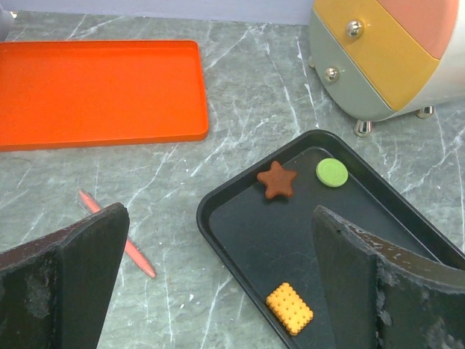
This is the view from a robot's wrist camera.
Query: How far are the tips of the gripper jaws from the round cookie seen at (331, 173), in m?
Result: ~0.330 metres.
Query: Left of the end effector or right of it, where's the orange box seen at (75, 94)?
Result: Left.
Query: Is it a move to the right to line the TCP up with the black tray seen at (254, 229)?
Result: Yes.
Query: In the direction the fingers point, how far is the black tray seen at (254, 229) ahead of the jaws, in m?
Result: ~0.119 metres.
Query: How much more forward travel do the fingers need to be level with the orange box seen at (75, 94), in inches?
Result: ~12.2 inches.
